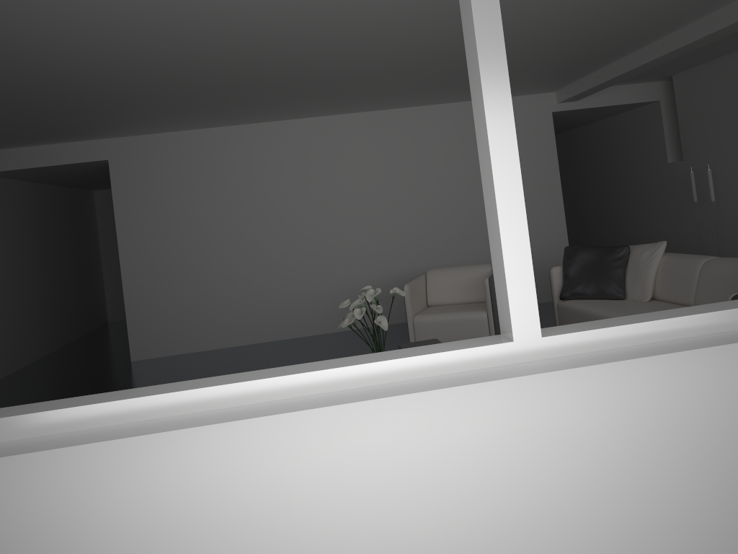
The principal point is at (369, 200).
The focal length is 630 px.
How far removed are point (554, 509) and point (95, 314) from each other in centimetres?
968

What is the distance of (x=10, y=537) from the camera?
6.11 ft

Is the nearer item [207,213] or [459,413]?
[459,413]

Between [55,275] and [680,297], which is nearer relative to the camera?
[680,297]

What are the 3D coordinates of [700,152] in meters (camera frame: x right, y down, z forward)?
(3.76, -0.55, 7.20)

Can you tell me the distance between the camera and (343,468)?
198cm

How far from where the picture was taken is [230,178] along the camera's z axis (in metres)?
7.25

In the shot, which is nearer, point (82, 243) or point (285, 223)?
point (285, 223)

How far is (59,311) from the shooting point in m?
8.81

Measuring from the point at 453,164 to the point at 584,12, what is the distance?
3349 millimetres

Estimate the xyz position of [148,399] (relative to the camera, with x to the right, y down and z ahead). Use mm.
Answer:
(-560, 504, 1614)

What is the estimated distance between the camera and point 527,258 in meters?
1.73

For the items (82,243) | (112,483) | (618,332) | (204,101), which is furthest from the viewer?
(82,243)

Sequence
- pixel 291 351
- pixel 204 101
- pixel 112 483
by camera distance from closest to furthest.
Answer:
pixel 112 483 < pixel 204 101 < pixel 291 351

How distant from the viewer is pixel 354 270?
290 inches

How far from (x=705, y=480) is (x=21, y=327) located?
766 centimetres

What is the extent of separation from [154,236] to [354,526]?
5.71 metres

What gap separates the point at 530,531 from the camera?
203cm

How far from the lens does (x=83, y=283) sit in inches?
390

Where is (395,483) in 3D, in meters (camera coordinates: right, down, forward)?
(0.08, 0.89, 1.99)

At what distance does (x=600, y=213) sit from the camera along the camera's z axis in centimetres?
974

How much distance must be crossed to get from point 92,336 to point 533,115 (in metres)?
7.00

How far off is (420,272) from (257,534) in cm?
560
